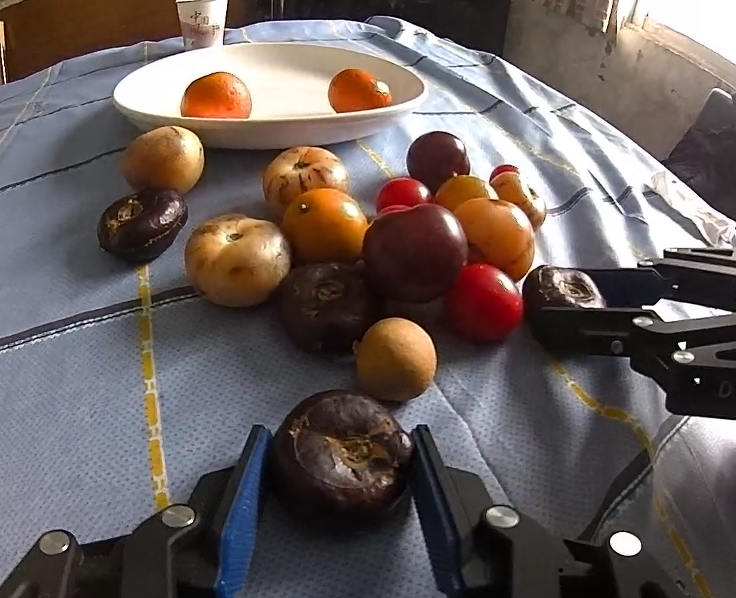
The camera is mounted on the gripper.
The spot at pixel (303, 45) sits 40 cm from the camera.
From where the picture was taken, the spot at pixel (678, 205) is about 33 cm away.
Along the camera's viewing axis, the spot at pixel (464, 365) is 16 cm out.
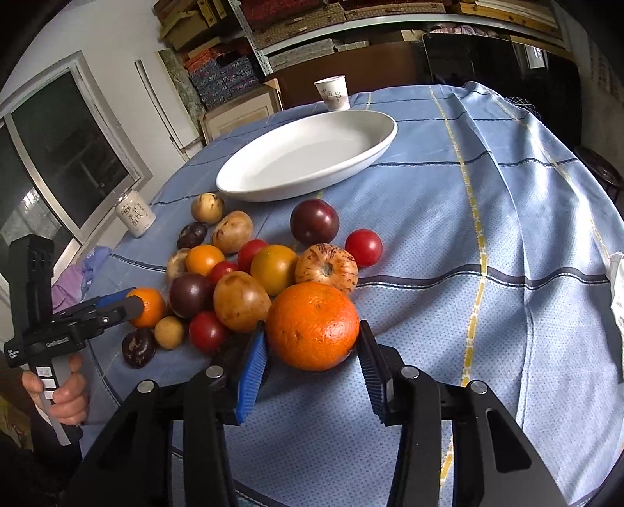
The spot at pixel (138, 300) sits 17 cm from the camera.
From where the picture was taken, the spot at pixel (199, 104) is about 135 cm away.
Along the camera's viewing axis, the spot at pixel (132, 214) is 36 cm out.
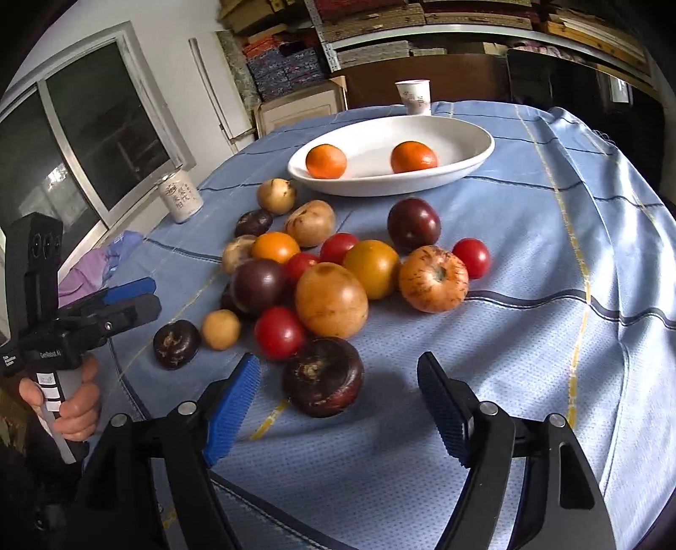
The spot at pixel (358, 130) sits 36 cm from the camera.
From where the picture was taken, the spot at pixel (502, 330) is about 13 cm away.
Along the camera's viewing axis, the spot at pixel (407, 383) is 12 cm out.
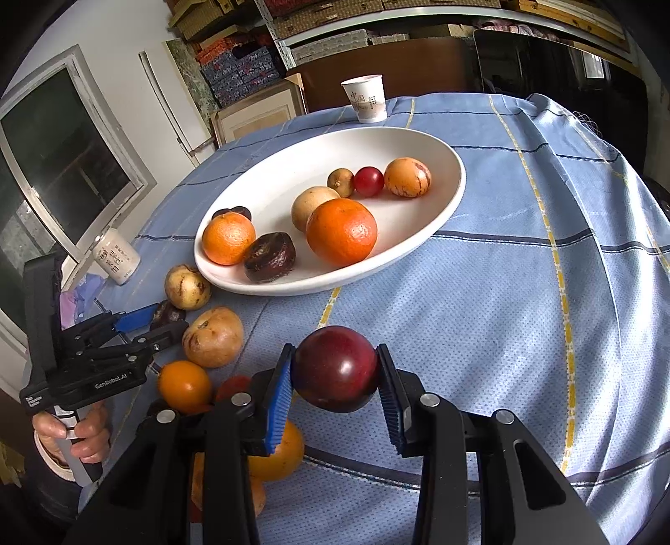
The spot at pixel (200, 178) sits 49 cm from the camera.
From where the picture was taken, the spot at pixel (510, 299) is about 13 cm away.
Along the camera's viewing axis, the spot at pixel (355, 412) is 13 cm out.
